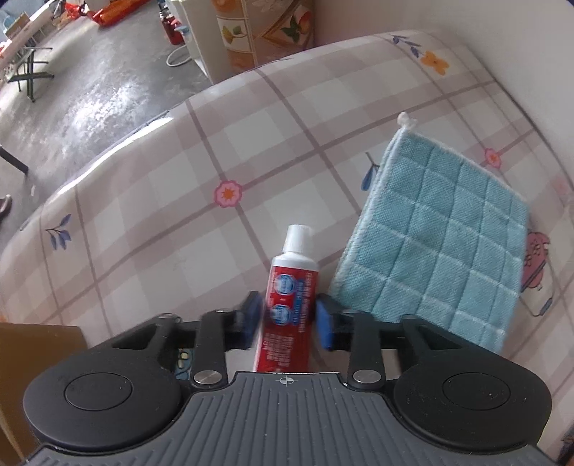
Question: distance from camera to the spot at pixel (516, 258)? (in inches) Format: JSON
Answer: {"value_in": 5.7}

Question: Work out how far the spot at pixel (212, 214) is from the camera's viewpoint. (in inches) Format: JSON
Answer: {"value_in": 7.1}

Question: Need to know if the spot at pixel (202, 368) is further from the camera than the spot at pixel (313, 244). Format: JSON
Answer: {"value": false}

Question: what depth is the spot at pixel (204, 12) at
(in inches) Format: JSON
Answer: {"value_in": 17.3}

